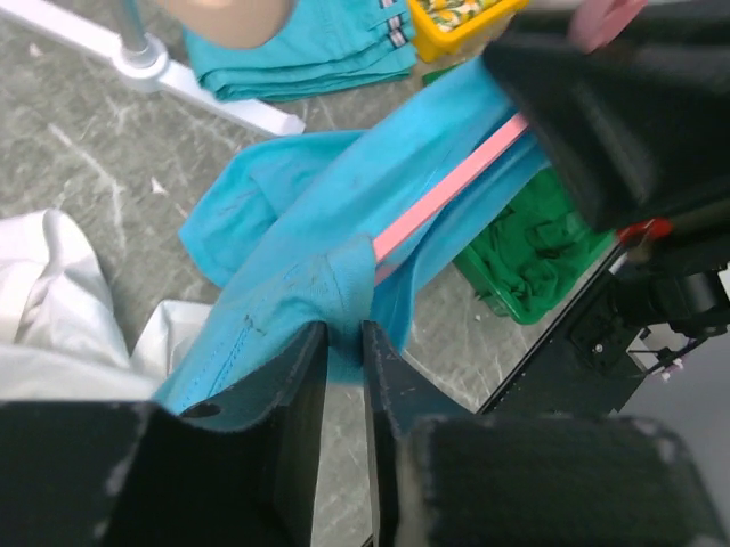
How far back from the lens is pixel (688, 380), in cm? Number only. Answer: 58.0
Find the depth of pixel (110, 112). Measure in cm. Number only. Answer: 47.7
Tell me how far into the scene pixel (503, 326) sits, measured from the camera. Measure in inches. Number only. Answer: 21.1
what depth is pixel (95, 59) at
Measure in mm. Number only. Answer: 485
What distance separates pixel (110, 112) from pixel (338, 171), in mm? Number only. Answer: 414
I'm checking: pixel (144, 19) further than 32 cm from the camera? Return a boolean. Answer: true
